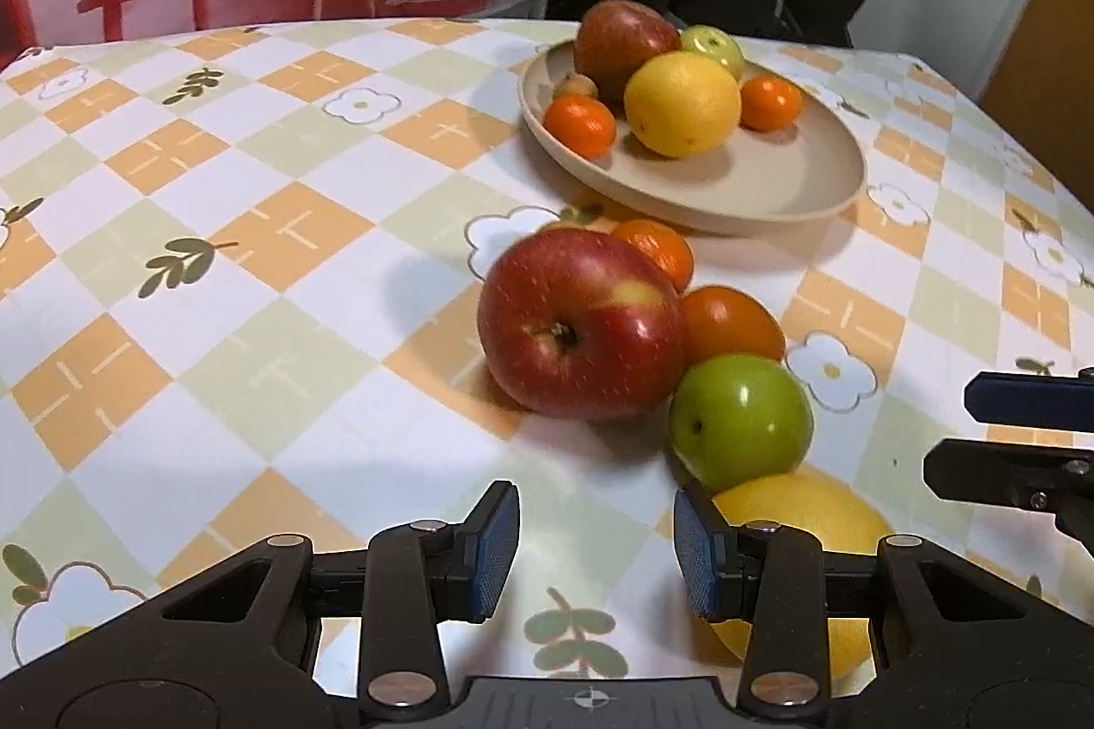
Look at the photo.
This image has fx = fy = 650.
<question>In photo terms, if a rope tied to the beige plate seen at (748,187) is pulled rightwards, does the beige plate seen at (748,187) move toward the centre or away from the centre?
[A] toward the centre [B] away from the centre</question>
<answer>B</answer>
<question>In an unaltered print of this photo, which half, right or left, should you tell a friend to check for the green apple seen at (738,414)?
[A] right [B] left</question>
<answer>A</answer>
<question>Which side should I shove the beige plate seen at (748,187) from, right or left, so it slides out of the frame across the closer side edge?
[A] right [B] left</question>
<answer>B</answer>
